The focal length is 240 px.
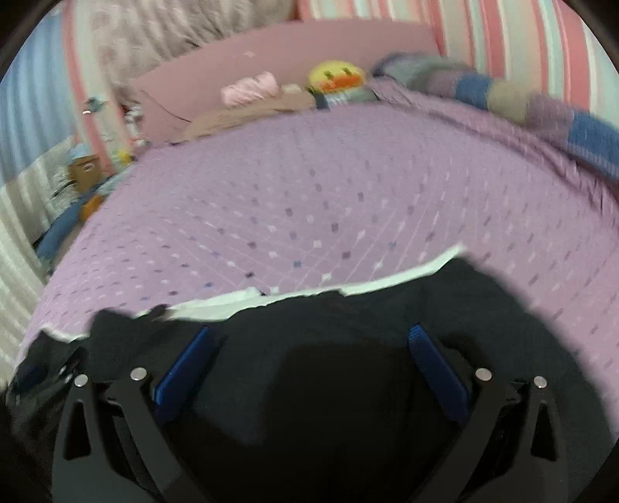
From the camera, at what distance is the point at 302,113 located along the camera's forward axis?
0.938m

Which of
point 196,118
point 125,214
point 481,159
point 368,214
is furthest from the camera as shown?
point 196,118

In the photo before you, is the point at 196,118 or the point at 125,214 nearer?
the point at 125,214

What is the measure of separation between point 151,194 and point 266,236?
1.568ft

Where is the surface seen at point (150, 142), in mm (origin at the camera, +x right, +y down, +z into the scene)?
(-1093, -766, 1237)

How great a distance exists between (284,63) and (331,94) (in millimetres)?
381

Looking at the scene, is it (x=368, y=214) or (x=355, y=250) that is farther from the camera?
(x=368, y=214)

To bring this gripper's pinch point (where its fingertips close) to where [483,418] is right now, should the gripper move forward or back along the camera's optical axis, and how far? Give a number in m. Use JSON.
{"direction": "back", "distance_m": 0.085}

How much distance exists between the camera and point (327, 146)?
1.774 ft

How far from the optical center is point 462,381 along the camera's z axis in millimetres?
63

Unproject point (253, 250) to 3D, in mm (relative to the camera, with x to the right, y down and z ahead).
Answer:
(-71, -5, 293)

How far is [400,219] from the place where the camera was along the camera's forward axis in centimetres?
29.4

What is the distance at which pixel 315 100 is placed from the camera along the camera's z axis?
1.027 m

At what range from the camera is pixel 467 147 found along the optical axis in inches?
18.33

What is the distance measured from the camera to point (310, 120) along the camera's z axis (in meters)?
0.786

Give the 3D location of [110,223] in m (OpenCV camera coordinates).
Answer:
(-0.564, -0.090, 0.496)

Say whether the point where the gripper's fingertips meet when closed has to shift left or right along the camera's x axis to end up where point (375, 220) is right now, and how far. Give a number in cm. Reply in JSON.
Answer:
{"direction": "right", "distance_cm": 8.2}

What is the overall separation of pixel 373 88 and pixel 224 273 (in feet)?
3.903

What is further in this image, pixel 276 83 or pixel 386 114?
pixel 276 83

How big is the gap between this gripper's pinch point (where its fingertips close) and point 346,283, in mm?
111

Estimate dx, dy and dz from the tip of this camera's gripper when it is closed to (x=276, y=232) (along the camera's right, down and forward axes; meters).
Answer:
(-0.046, -0.065, 0.182)

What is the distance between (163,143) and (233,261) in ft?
4.699

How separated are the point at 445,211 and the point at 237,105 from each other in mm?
1210

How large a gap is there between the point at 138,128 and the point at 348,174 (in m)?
1.709

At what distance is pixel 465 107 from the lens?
590 millimetres

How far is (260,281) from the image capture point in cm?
25.4

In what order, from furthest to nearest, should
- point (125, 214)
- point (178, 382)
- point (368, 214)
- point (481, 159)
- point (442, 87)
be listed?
point (442, 87) → point (125, 214) → point (481, 159) → point (368, 214) → point (178, 382)
